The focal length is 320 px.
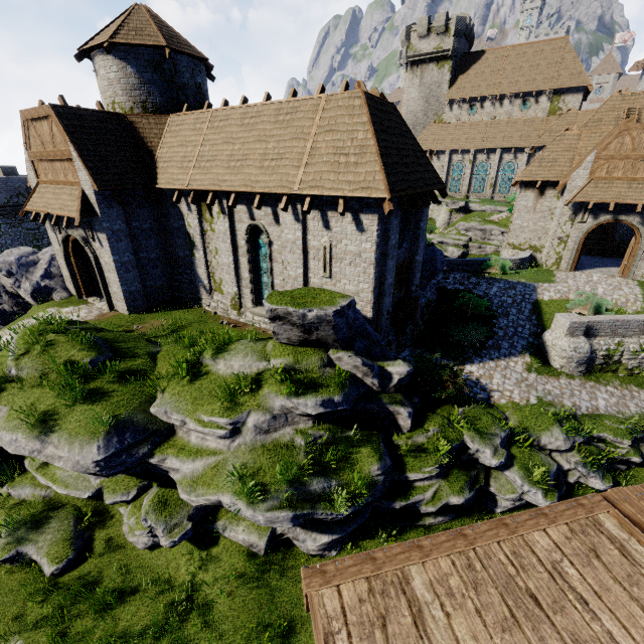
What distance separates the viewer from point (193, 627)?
8195mm

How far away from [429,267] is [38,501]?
64.1 ft

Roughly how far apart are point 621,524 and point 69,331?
15.7 metres

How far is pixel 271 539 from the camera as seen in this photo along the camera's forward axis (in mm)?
9531

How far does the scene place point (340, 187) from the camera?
10.6 metres

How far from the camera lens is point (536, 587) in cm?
432

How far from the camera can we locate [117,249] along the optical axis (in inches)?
593

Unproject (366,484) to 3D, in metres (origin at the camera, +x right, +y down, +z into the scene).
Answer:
(1.27, 4.61, 9.14)

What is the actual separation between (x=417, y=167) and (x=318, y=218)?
4640mm

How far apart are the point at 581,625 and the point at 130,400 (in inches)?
419

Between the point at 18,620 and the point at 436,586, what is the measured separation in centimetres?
1118

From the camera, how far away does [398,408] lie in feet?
34.3

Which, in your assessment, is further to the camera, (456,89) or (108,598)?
(456,89)

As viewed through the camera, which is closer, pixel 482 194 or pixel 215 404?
pixel 215 404

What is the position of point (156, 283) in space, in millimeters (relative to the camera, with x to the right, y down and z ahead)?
(-8900, -2083, 17312)

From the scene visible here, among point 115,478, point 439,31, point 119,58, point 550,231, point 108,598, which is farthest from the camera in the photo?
point 439,31

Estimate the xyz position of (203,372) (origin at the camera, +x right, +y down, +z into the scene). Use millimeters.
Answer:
(-3787, 1627, 10312)

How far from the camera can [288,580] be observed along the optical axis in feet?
30.3

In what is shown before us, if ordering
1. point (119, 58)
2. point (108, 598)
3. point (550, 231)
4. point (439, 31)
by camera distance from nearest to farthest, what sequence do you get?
point (108, 598) < point (119, 58) < point (550, 231) < point (439, 31)

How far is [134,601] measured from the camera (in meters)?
8.80

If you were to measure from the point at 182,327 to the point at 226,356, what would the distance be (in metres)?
5.88

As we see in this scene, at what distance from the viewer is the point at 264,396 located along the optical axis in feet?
30.4

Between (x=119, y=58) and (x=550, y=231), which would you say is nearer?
(x=119, y=58)
